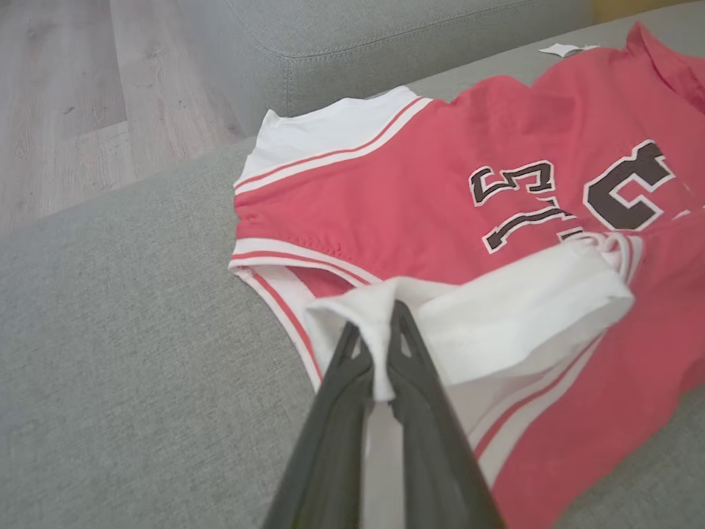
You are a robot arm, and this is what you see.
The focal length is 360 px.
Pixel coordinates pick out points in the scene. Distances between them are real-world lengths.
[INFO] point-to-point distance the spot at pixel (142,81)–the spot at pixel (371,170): 1.149m
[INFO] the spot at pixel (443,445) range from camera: 0.059m
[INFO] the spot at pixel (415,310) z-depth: 0.108m
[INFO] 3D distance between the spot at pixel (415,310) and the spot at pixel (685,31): 0.481m
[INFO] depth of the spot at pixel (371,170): 0.238m
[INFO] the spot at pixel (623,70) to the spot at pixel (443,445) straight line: 0.344m
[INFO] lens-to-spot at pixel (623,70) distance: 0.269m
